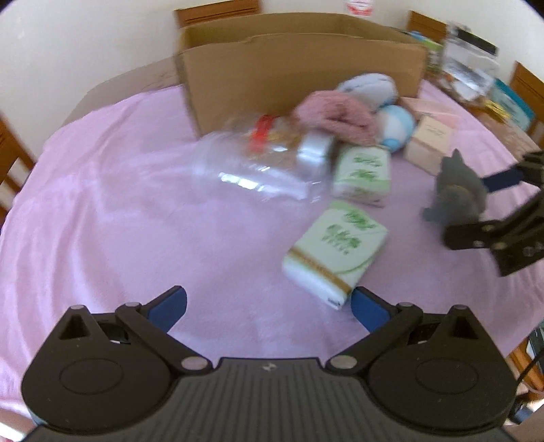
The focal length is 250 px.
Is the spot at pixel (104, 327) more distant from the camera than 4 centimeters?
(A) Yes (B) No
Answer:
A
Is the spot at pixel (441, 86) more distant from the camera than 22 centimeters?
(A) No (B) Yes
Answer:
B
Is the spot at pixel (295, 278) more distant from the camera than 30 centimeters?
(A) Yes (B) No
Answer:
B
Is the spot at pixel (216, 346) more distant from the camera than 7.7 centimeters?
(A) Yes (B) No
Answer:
A
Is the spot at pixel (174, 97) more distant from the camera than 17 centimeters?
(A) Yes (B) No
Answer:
A
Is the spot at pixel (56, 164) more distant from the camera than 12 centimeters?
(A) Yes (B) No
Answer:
A
